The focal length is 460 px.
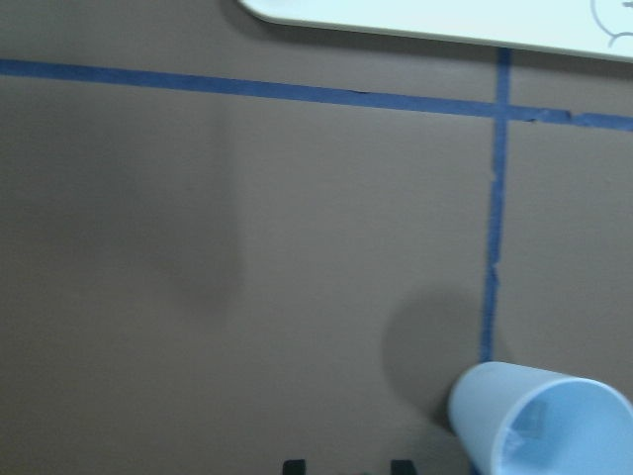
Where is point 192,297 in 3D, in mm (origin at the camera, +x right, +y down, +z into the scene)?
(-76, 35, 280)

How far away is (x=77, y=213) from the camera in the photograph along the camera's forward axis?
0.275 metres

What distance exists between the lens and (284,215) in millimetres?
287

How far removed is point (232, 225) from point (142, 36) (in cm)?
12.9

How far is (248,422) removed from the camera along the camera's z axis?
28.0 centimetres

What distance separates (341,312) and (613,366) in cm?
18.6

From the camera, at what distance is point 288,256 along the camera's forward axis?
286 mm

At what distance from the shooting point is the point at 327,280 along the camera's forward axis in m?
0.288

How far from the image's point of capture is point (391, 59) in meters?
0.297

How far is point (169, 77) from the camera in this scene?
28.3cm

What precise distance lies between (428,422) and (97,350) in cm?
20.8

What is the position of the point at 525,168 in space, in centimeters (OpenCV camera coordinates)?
(13.8, -4.7, 30.4)

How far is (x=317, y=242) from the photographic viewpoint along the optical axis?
28.8cm

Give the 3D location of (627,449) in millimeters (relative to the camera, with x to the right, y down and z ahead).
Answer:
(151, 102, 222)

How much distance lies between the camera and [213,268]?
28.2 cm

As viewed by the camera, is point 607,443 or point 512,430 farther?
point 512,430

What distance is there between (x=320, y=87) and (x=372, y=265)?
0.118m

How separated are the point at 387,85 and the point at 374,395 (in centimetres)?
19.7

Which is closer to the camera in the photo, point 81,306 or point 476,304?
point 81,306

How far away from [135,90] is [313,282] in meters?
0.160
